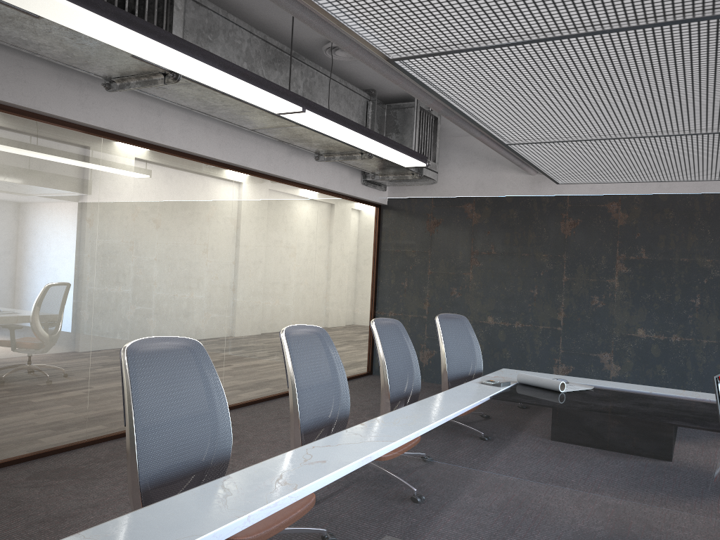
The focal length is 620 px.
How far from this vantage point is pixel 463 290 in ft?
27.3

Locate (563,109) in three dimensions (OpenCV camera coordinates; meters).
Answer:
(1.01, -0.80, 3.10)

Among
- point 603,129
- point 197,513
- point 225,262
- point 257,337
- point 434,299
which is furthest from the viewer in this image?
point 434,299

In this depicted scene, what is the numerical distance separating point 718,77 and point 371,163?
183 inches

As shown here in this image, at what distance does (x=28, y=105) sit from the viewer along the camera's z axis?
4.18m

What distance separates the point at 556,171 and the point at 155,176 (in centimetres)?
331

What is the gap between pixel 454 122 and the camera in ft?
17.8

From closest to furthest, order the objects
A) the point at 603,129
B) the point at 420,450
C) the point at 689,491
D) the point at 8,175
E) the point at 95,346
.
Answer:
1. the point at 689,491
2. the point at 420,450
3. the point at 603,129
4. the point at 8,175
5. the point at 95,346

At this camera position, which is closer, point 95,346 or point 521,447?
point 521,447

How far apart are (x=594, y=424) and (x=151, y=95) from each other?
3.70 meters

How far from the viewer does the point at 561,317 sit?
7.70 m

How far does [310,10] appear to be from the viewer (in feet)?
10.9

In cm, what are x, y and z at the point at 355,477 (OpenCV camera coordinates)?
(-2, 71, 214)

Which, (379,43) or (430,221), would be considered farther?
(430,221)

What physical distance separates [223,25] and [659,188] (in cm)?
529

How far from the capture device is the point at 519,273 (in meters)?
7.96

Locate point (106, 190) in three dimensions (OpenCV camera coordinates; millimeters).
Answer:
(-1990, -621, 4895)

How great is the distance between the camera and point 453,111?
5.07 meters

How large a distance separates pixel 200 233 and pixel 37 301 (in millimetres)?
1709

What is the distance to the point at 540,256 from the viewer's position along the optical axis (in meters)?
7.84

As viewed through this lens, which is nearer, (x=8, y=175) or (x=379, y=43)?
(x=379, y=43)

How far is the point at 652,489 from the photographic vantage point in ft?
7.14

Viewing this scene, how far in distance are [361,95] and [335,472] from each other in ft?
15.4
